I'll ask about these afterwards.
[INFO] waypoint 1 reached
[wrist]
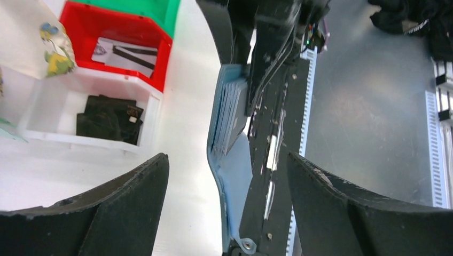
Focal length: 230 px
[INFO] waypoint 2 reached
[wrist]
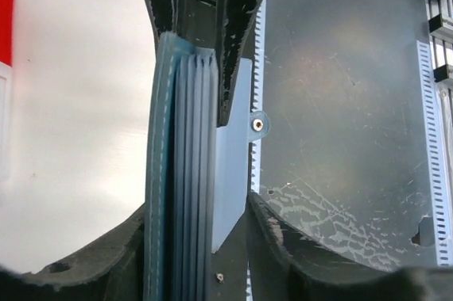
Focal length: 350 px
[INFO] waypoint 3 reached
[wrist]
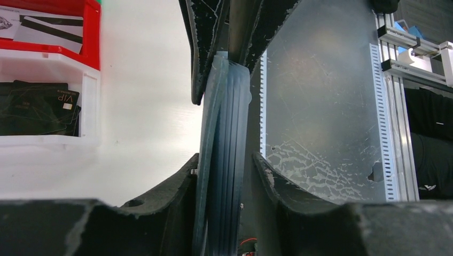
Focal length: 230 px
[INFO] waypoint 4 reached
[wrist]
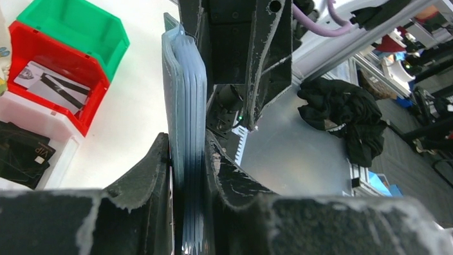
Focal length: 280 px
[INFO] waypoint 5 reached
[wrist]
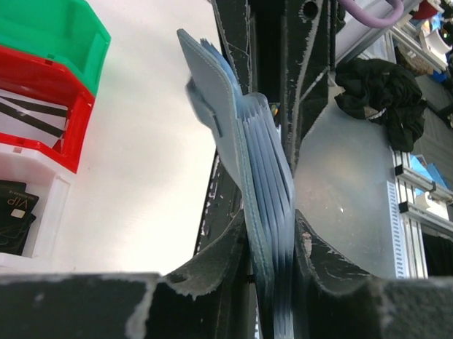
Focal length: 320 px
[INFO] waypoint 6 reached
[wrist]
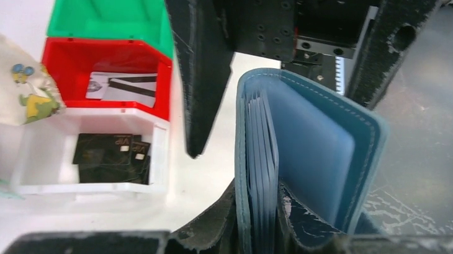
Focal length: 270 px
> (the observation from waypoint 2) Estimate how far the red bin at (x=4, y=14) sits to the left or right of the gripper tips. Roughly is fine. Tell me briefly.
It comes to 21 centimetres to the left.
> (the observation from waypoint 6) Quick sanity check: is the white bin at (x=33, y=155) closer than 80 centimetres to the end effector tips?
yep
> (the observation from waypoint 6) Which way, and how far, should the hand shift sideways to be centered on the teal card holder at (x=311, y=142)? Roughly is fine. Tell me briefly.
2 centimetres to the right, more or less.
